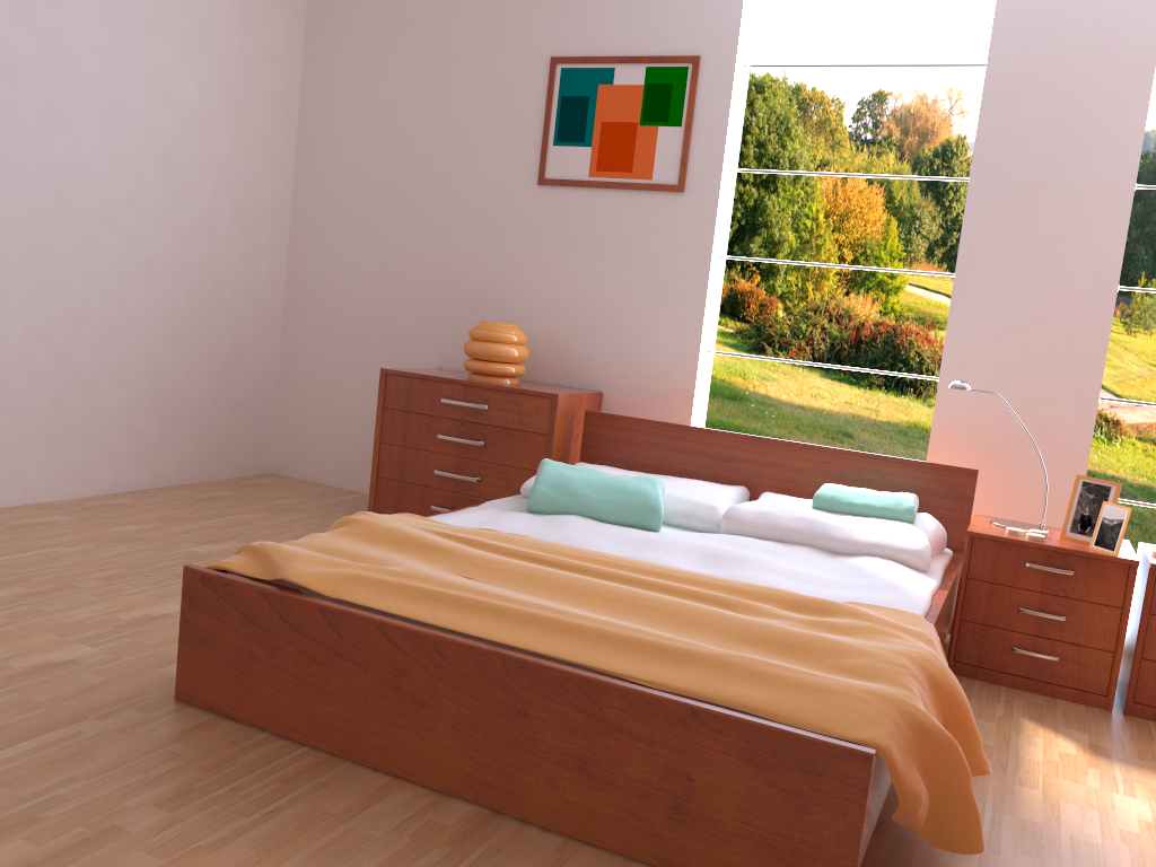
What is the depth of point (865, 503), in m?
3.150
